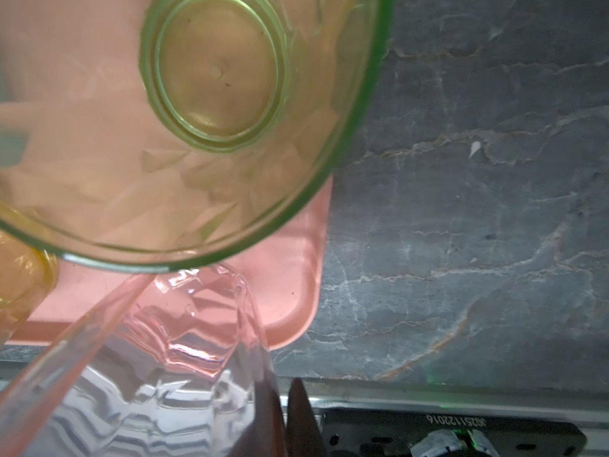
Estimate the camera's range to pixel (252, 84). Use meters. Digits only. 0.122
What distance is pixel (399, 168) from the camera at? Use meters. Digits only. 0.146
Where along the depth axis is pixel (592, 293), counting from the camera? Use meters. Digits only. 0.185
Please report the distance between the lens and pixel (260, 261). Use meters. Digits only. 0.153
How far does pixel (338, 392) lie from the point of view of this shot? Use meters. Digits only. 0.200
What depth does the camera see pixel (562, 78) at? Use meters. Digits only. 0.139
Please compute the straight-line distance between pixel (592, 293) and pixel (260, 261). Use meters. Digits only. 0.205
